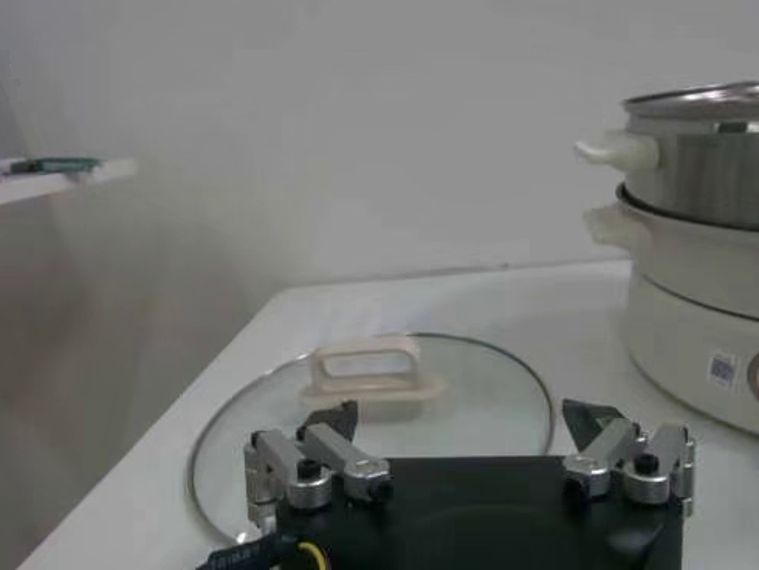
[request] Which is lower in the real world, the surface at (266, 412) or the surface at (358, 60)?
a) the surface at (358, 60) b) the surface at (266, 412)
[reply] b
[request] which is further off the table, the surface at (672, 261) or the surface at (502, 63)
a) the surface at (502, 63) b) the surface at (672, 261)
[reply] a
